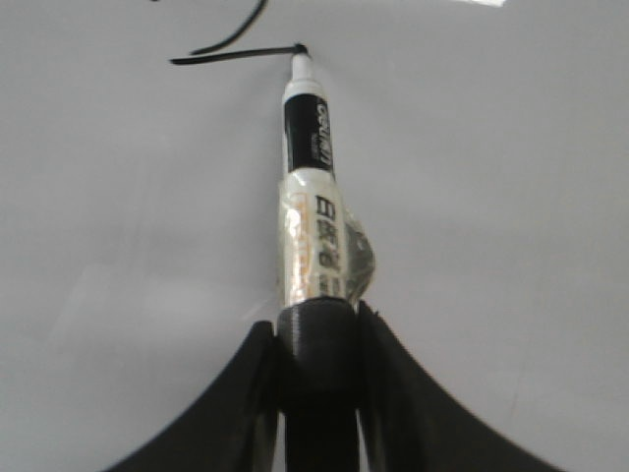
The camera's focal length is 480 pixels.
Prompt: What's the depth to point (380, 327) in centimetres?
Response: Its depth is about 10.2 centimetres.

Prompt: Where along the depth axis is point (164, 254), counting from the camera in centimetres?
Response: Close to 20.7 centimetres.

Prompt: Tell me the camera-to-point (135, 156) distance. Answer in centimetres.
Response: 19.1 centimetres.

